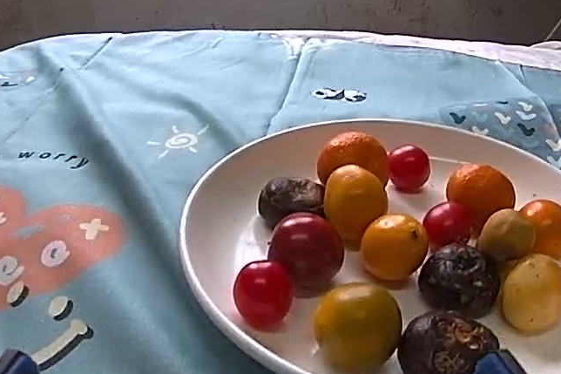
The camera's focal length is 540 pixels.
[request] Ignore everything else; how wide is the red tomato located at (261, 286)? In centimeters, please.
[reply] approx. 2.8 cm
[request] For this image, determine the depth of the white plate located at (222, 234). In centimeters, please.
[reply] approx. 30.2 cm
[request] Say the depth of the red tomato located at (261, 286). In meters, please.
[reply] approx. 0.243 m
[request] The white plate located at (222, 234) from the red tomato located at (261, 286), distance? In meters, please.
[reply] approx. 0.066 m
